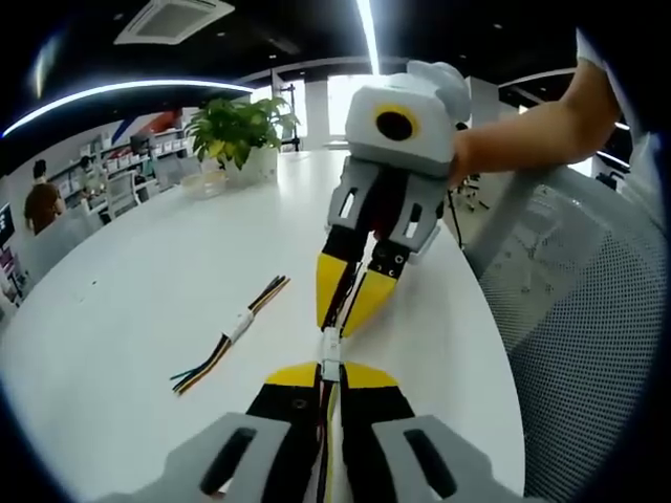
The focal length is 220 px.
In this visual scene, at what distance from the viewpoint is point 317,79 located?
4.143 m

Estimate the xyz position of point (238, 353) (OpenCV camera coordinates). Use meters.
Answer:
(-0.075, 0.073, 0.154)

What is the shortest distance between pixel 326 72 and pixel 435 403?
6.179 m

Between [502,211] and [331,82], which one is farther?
[331,82]

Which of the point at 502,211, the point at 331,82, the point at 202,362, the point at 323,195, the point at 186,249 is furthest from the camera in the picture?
the point at 331,82

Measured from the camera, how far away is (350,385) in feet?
0.269

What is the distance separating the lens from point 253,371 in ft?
0.463

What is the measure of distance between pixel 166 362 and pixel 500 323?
0.338 meters

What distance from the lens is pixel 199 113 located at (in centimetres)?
50.3

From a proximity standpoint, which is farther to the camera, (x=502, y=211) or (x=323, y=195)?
(x=323, y=195)

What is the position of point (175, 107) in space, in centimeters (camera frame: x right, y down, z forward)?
(-431.9, -424.1, 377.7)

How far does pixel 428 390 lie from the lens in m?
0.122

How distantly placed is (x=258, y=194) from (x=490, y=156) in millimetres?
534

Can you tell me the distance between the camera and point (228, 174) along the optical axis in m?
0.608

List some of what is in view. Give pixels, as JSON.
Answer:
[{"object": "spare cable", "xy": [233, 329]}]

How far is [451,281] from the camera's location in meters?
0.221

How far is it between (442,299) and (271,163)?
2.101ft

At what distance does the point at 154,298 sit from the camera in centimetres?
20.6
